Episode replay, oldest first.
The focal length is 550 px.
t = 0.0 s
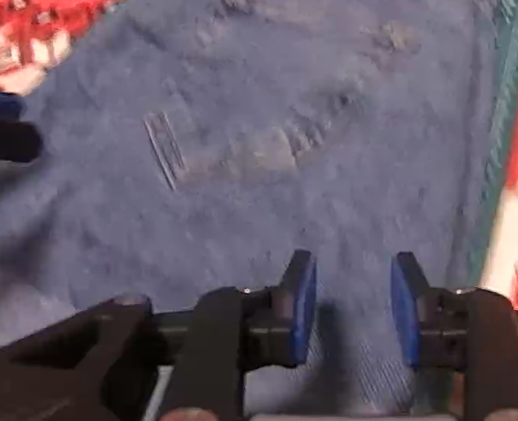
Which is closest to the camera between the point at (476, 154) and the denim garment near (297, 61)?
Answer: Of the point at (476, 154) and the denim garment near (297, 61), the lower depth value goes to the point at (476, 154).
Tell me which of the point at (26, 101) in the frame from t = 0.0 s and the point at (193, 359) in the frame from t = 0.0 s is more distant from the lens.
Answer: Comparing the point at (26, 101) in the frame from t = 0.0 s with the point at (193, 359) in the frame from t = 0.0 s, the object at greater depth is the point at (26, 101) in the frame from t = 0.0 s.
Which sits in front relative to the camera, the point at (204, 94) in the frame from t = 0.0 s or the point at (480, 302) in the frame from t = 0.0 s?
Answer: Of the point at (204, 94) in the frame from t = 0.0 s and the point at (480, 302) in the frame from t = 0.0 s, nearest the camera position is the point at (480, 302) in the frame from t = 0.0 s.
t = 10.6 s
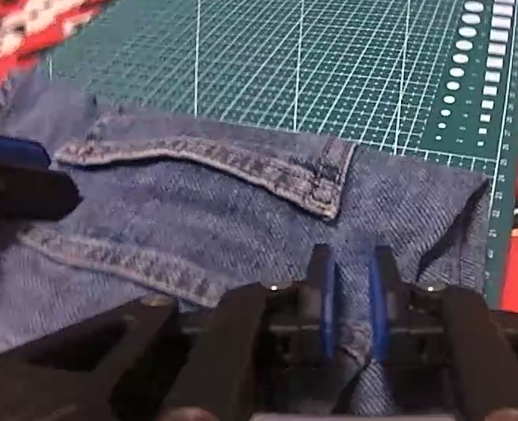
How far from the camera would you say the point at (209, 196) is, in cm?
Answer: The range from the camera to the point at (209, 196) is 18.6cm.
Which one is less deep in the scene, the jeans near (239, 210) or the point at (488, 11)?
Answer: Checking the jeans near (239, 210) against the point at (488, 11), the one with less depth is the jeans near (239, 210).
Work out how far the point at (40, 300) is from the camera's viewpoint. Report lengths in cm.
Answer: The point at (40, 300) has a depth from the camera of 16.3cm.
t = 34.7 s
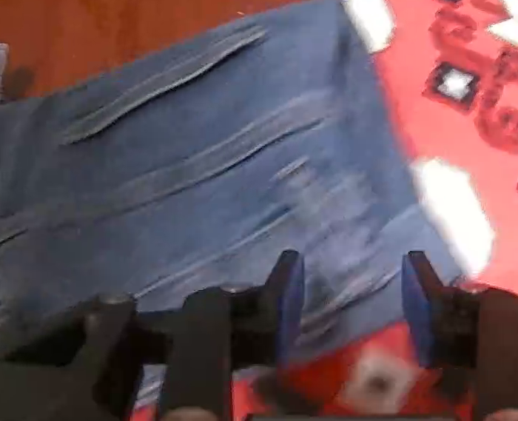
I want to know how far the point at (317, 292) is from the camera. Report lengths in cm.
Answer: Along the camera's viewing axis, the point at (317, 292) is 21.4cm out.
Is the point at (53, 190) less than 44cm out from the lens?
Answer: yes
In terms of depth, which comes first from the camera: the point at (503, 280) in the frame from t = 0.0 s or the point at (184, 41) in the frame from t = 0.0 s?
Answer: Comparing the point at (503, 280) in the frame from t = 0.0 s and the point at (184, 41) in the frame from t = 0.0 s, the smaller distance from the camera belongs to the point at (503, 280) in the frame from t = 0.0 s.
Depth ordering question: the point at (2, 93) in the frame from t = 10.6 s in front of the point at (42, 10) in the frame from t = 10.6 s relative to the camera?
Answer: yes
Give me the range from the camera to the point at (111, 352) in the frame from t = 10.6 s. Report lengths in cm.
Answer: The estimated depth of the point at (111, 352) in the frame from t = 10.6 s from the camera is 8.1cm.
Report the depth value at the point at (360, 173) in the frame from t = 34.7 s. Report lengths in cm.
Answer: The depth of the point at (360, 173) in the frame from t = 34.7 s is 22.1cm.
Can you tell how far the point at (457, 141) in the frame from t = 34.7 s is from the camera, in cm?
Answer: The estimated depth of the point at (457, 141) in the frame from t = 34.7 s from the camera is 25.7cm.
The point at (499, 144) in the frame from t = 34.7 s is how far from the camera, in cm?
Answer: The camera depth at the point at (499, 144) in the frame from t = 34.7 s is 25.1cm.
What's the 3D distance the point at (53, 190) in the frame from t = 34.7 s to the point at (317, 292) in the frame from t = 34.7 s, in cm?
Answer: Between the point at (53, 190) in the frame from t = 34.7 s and the point at (317, 292) in the frame from t = 34.7 s, the distance is 14.4cm.
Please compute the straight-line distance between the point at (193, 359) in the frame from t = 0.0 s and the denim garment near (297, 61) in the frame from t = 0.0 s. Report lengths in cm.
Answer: The point at (193, 359) in the frame from t = 0.0 s and the denim garment near (297, 61) in the frame from t = 0.0 s are 21.0cm apart.
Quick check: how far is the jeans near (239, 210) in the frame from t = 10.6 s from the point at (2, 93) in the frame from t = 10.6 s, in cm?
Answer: The Euclidean distance from the jeans near (239, 210) in the frame from t = 10.6 s to the point at (2, 93) in the frame from t = 10.6 s measures 15.5cm.
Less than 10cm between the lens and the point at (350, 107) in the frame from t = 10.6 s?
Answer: no
